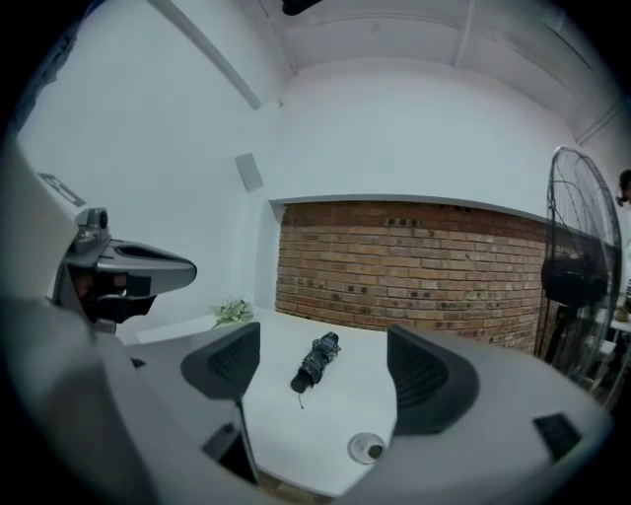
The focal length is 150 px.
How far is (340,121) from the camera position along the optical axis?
0.780 meters

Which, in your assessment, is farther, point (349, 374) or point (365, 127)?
point (365, 127)

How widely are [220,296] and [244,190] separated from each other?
0.669 metres

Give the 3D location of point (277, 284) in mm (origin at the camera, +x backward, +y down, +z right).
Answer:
(-985, 223, -301)

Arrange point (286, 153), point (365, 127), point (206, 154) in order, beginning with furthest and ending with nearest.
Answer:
point (286, 153)
point (365, 127)
point (206, 154)

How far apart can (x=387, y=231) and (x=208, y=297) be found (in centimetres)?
106.4

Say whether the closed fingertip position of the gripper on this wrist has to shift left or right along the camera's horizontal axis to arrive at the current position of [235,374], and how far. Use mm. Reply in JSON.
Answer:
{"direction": "left", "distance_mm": 34}

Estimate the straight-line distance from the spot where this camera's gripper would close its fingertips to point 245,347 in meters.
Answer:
0.053

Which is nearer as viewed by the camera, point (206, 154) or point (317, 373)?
point (317, 373)

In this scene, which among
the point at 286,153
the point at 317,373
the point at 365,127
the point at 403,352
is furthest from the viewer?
the point at 286,153

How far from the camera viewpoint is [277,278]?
991 mm

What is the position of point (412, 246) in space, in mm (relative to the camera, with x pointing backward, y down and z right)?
(-771, -35, 522)

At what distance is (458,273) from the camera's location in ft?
2.212

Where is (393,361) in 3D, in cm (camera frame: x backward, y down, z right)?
(-7.2, 6.6, 4.4)

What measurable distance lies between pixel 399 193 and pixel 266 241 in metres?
0.809

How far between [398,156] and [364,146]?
20.3cm

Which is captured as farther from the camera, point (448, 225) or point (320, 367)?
point (448, 225)

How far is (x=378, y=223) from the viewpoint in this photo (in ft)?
2.748

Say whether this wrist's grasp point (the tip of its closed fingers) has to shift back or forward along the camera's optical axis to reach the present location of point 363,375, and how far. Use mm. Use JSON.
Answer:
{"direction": "forward", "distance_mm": 221}

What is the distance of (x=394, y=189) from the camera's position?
68.0 cm

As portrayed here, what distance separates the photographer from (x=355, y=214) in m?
0.881

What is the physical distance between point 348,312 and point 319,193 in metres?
0.704

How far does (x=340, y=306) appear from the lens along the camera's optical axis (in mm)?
855

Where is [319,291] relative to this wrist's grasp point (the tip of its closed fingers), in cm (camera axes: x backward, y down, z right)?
(-79.3, 19.0, -0.1)

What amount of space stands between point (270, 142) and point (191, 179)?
1.858 feet

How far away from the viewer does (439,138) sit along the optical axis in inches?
23.88

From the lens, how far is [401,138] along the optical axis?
2.206 feet
